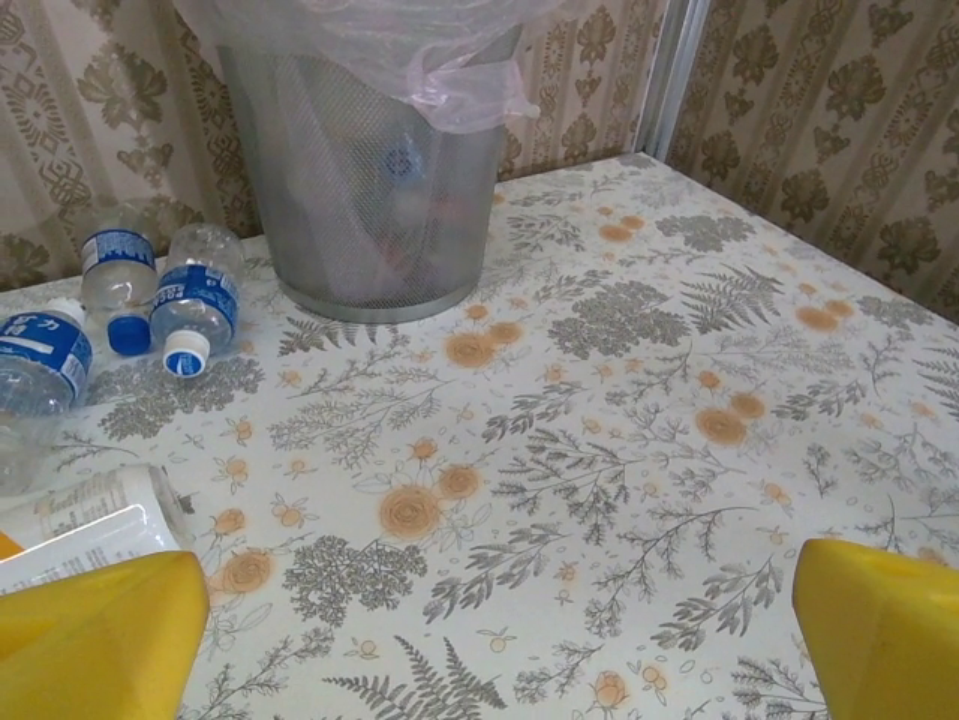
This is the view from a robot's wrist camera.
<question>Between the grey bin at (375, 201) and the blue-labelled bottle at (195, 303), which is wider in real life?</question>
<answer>grey bin</answer>
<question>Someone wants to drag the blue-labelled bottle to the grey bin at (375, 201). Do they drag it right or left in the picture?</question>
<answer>right</answer>
